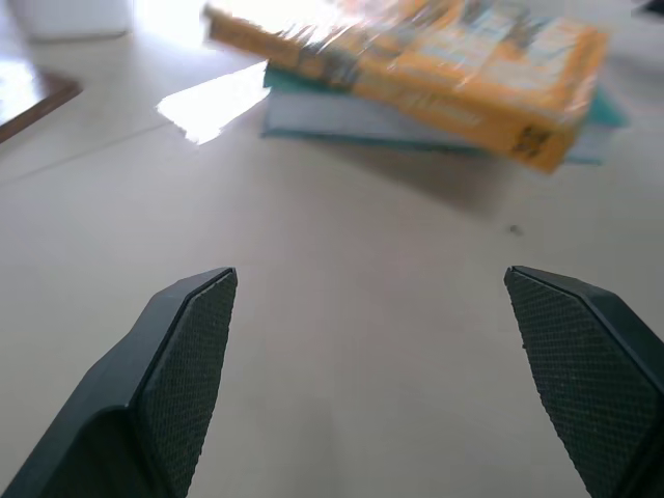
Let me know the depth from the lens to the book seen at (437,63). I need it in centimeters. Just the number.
22.0

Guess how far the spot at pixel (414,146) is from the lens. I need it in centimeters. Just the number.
24.3

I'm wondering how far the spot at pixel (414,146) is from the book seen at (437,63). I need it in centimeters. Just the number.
4.7

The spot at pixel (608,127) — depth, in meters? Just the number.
0.262

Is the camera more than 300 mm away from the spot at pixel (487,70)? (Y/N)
N.

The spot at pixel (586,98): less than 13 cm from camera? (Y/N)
N.

